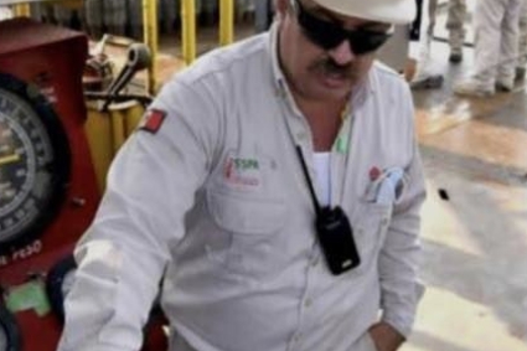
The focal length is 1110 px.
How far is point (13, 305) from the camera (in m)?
2.04
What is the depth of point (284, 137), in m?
1.62
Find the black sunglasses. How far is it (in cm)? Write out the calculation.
Pixel: (336, 31)
Edge pixels: (295, 16), (381, 46)
Apparent size = √((381 − 295)² + (46 − 16)²) = 91 px
Actual size ≈ 12.7 cm
Distance from the camera = focal length × actual size / apparent size = 1110 × 12.7 / 91 = 154.9 cm
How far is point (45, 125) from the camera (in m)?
1.99
